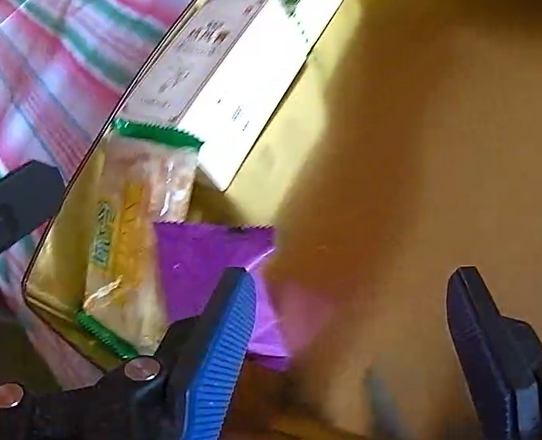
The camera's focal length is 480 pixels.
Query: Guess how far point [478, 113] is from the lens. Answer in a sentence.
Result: The range from the camera to point [478, 113] is 213 millimetres.
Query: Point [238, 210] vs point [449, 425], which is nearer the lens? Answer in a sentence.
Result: In the comparison between point [238, 210] and point [449, 425], the closer to the camera is point [449, 425].
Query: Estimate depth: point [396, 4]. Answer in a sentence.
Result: From the look of it, point [396, 4] is 267 millimetres from the camera.
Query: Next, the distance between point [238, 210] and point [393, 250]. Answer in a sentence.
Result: As the crow flies, point [238, 210] to point [393, 250] is 84 millimetres.
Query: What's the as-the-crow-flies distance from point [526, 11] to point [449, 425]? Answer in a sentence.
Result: Measured in 3D, the distance from point [526, 11] to point [449, 425] is 224 millimetres.
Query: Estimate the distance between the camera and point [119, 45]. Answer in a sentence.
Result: Point [119, 45] is at a depth of 376 millimetres.
